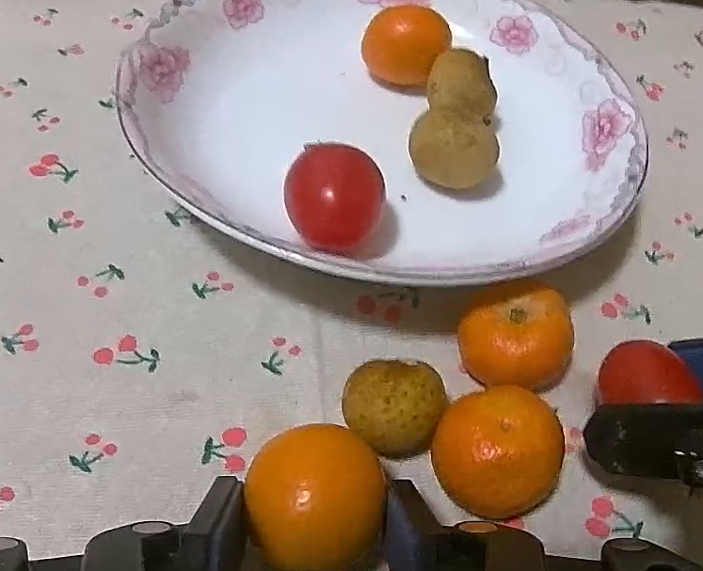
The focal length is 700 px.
**Question:** What depth does the camera see the spot at pixel 506,99 at?
**Answer:** From where the picture was taken, the spot at pixel 506,99 is about 27.6 centimetres away.

**Question:** So how far away from us is the spot at pixel 434,229 in this picture?
**Answer:** The distance between the lens and the spot at pixel 434,229 is 22.9 centimetres.

**Question:** Work out how far the spot at pixel 231,58 is from the camera's viewpoint.
**Answer:** Measured from the camera, the spot at pixel 231,58 is 26.6 centimetres away.

**Question:** Need to know if the spot at pixel 149,139 is further from the camera than the spot at pixel 476,411. Write 1 for yes and 0 for no.
**Answer:** 1

**Question:** depth of the spot at pixel 425,549
**Answer:** In camera coordinates, the spot at pixel 425,549 has a depth of 10.7 centimetres.

**Question:** how far the spot at pixel 163,420 from the spot at pixel 149,139
**Answer:** A string stretched from the spot at pixel 163,420 to the spot at pixel 149,139 would measure 8.6 centimetres.

**Question:** What's the distance between the spot at pixel 476,411 and the spot at pixel 506,99?
**Answer:** The real-world distance between the spot at pixel 476,411 and the spot at pixel 506,99 is approximately 15.4 centimetres.

**Question:** Compute the depth of the spot at pixel 163,420 in camera coordinates.
**Answer:** The photo places the spot at pixel 163,420 at a depth of 18.4 centimetres.

